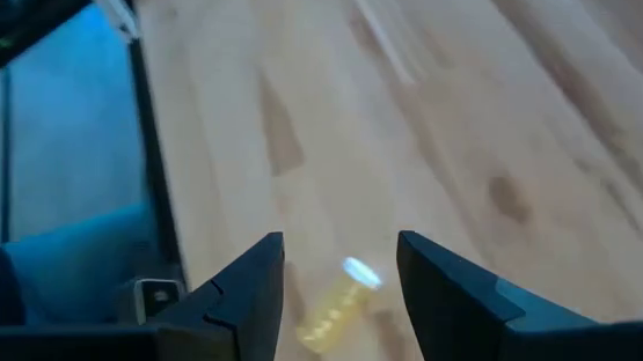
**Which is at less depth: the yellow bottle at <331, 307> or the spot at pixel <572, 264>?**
spot at pixel <572, 264>

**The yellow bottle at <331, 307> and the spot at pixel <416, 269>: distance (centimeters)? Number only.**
18.5

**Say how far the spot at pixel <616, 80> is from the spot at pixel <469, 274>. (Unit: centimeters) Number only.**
24.6

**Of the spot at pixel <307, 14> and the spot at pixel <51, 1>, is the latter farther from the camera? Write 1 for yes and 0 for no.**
1

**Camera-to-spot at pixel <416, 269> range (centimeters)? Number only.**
9.1

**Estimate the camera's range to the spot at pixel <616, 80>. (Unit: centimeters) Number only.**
24.5

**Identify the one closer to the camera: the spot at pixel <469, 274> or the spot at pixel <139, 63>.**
spot at pixel <469, 274>

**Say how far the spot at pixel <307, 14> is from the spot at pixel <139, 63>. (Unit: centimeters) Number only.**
20.1

